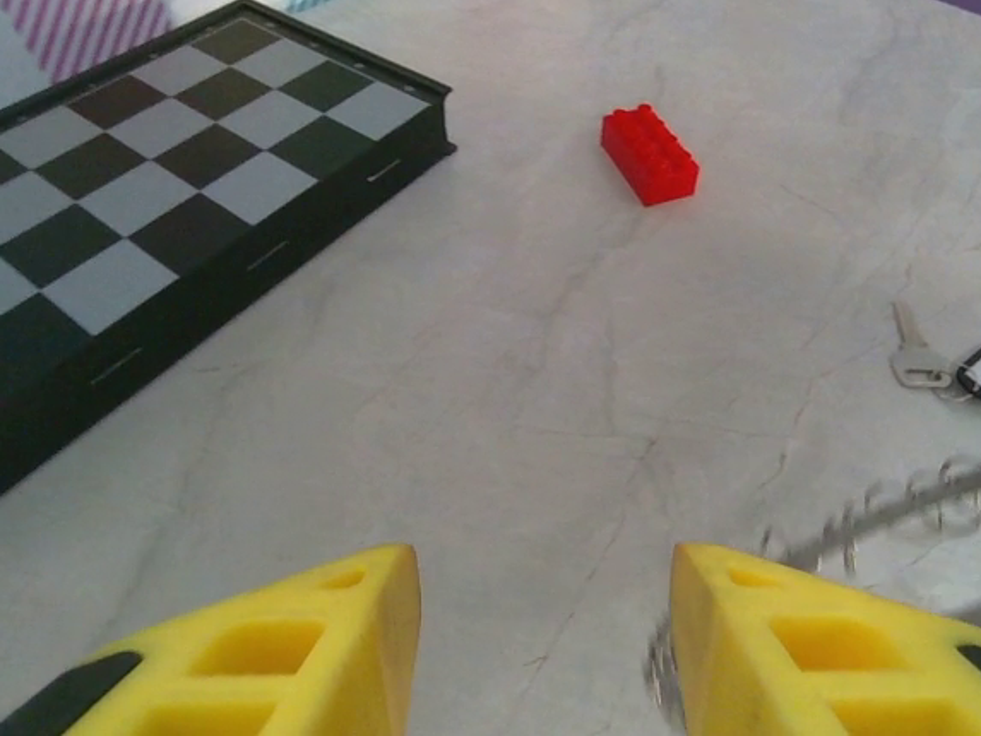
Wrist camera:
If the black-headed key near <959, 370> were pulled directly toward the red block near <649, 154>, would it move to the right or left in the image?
left
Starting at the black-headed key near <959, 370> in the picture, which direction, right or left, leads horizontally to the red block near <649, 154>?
left
